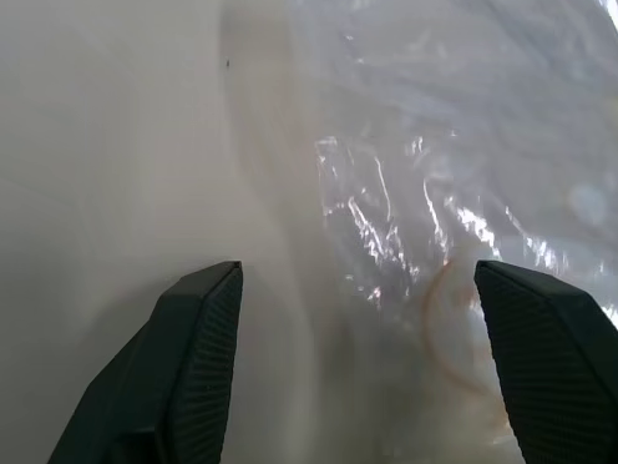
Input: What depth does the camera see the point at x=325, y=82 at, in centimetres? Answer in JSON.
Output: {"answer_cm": 13.0}
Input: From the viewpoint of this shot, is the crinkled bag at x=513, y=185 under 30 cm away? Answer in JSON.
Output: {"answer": true}
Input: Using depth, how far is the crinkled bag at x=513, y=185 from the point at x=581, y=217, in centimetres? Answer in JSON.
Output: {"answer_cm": 2.3}
